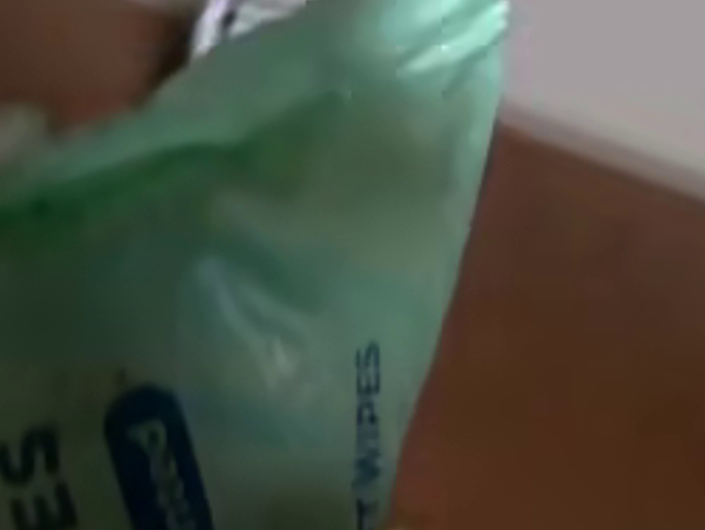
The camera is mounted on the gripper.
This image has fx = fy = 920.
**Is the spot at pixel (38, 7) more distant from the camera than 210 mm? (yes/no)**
Yes.

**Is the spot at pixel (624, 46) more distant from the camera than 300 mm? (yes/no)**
Yes.

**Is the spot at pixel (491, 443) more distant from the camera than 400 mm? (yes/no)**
Yes.

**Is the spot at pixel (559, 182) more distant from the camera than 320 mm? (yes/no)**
Yes.

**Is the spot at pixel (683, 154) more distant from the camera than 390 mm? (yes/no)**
Yes.

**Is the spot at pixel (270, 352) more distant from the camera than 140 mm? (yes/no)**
No.

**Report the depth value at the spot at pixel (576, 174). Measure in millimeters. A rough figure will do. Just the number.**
663

